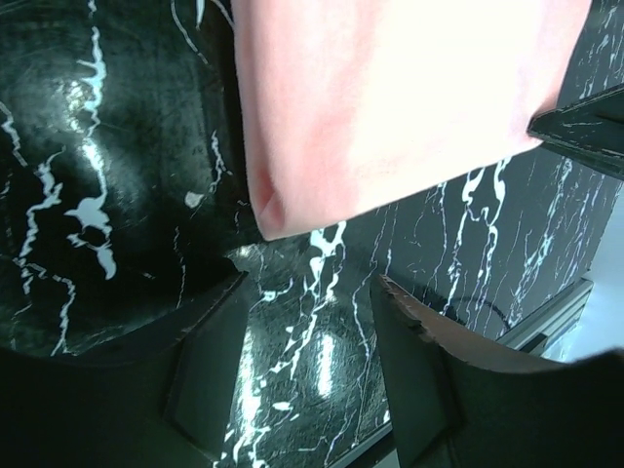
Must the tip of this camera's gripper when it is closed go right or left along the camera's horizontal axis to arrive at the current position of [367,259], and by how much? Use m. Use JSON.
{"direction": "right", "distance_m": 0.030}

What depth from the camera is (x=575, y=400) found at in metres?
0.039

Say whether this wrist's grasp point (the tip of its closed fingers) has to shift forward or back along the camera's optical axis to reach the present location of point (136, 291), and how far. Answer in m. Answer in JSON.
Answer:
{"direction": "back", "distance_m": 0.024}

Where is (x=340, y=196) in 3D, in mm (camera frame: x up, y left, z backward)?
(16, -10, -145)

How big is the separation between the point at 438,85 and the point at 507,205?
0.545ft

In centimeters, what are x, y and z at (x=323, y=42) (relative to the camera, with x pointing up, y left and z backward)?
(6.0, -0.3, -11.7)

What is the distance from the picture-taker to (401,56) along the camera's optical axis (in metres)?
0.149

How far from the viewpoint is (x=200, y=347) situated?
0.295ft

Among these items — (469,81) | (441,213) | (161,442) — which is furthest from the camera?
(441,213)

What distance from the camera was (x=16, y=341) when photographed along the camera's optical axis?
0.353 feet

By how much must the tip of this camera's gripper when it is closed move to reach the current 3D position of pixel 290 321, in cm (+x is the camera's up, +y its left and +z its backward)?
(-2.0, 0.9, -3.0)

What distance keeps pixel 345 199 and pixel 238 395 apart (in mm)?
103

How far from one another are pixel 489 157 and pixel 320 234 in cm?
11.9

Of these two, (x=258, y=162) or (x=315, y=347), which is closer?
(x=258, y=162)

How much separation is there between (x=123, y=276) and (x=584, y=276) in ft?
2.452

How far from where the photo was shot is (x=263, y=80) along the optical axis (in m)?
0.113

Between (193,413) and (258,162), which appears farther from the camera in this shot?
(258,162)

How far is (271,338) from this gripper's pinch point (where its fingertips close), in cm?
4.2

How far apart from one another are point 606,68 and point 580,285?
0.394m

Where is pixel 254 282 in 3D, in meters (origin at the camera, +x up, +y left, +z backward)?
(-0.019, 0.024, -0.158)

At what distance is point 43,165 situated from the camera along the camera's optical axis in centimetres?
9.8

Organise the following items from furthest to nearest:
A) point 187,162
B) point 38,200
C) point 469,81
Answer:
point 469,81, point 187,162, point 38,200

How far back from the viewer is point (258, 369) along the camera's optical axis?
177 millimetres

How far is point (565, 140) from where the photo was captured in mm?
239

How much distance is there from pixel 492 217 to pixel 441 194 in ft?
0.279

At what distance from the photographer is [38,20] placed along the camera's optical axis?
0.289 ft

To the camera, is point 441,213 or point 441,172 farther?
point 441,213
